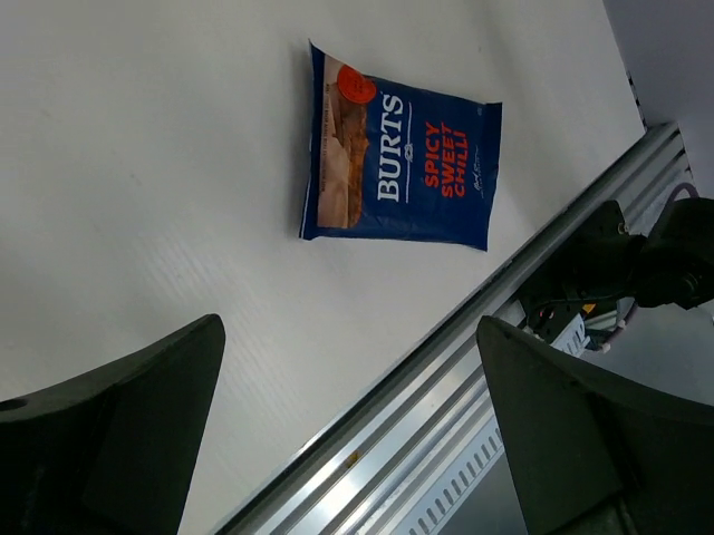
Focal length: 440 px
Teleop check — nudging the hand 0.1 meters forward, would it still be short of the bag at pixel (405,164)? Format: JSON
Answer:
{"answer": true}
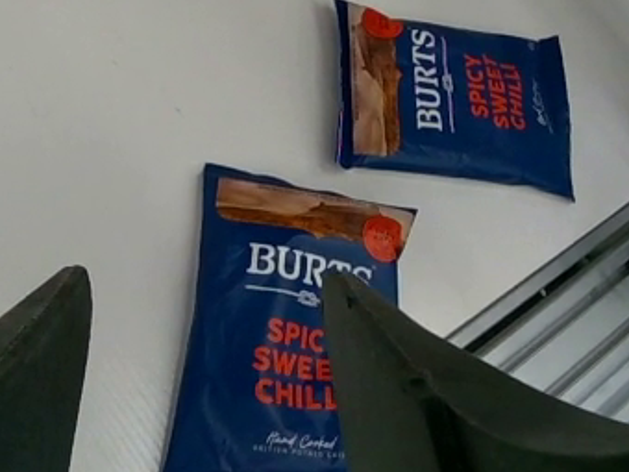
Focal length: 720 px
Teleop check — nudging the hand 0.03 meters forward, would it still be short of the bag at pixel (258,435)? Format: JSON
Answer:
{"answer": true}
